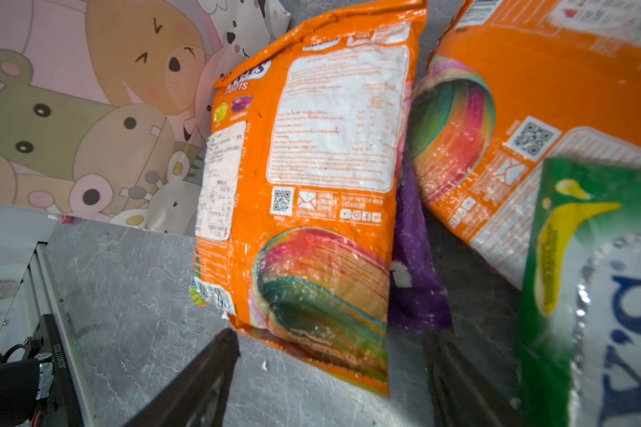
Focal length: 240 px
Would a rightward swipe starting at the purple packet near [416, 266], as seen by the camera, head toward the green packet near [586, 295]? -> Yes.
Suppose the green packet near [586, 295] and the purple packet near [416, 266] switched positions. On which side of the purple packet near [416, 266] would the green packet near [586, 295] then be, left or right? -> Left.
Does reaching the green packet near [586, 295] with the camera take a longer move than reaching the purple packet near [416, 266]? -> No.
